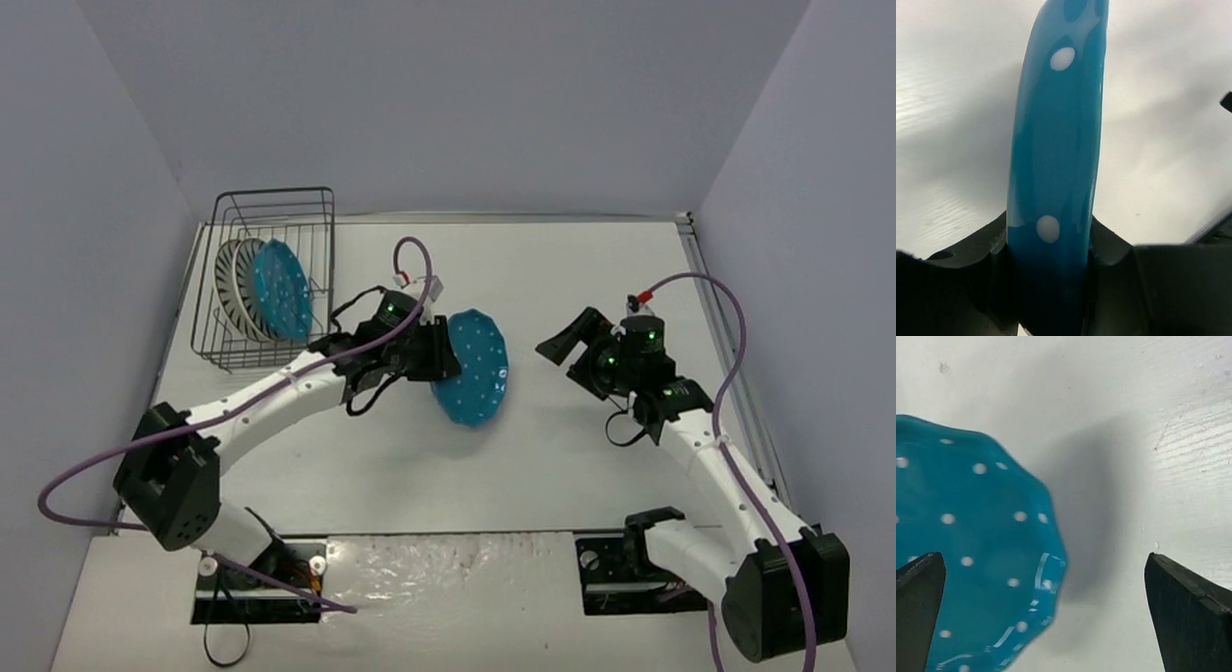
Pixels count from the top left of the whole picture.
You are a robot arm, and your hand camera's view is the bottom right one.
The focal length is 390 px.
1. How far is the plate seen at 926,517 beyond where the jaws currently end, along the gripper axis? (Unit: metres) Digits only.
0.077
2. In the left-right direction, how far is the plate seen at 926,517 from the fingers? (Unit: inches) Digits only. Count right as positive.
-3.0
